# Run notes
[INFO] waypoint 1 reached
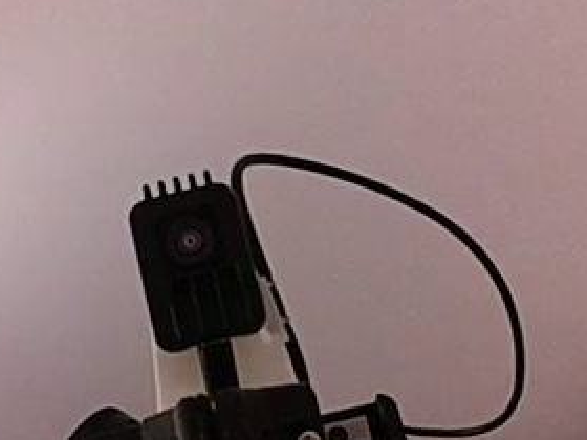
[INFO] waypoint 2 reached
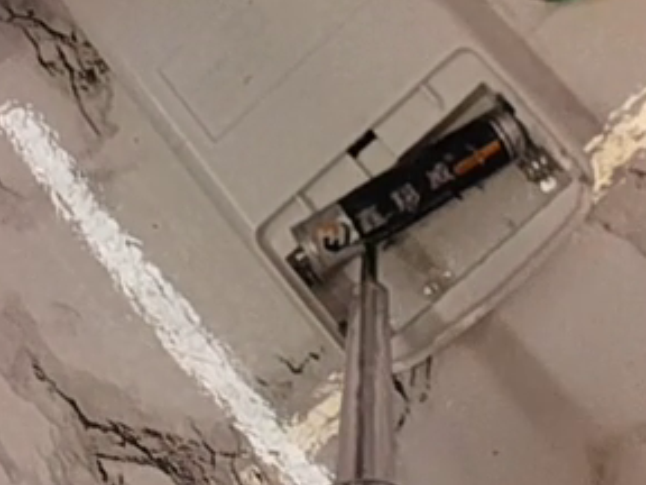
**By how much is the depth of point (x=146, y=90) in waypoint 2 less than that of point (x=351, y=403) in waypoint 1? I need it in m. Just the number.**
0.46

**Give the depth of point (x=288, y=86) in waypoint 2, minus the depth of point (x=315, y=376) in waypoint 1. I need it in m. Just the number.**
-0.47

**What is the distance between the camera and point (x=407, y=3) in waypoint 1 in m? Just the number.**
0.55

